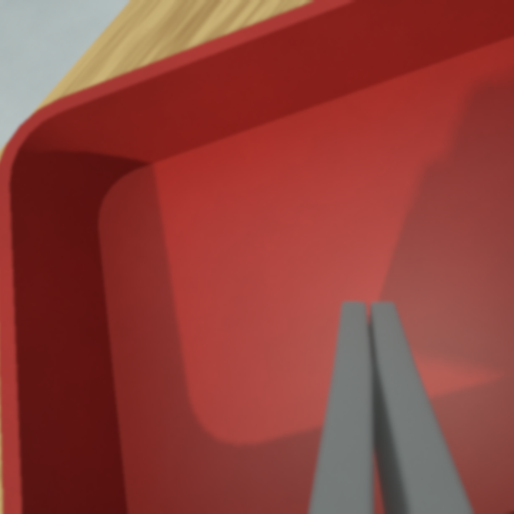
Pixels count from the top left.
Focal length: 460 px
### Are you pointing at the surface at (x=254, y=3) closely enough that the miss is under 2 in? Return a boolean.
False

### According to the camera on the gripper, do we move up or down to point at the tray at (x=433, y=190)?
Camera frame says up.

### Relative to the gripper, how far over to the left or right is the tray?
From here, 1.0 in to the right.

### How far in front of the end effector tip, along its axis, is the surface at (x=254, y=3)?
Estimated 4.9 in.

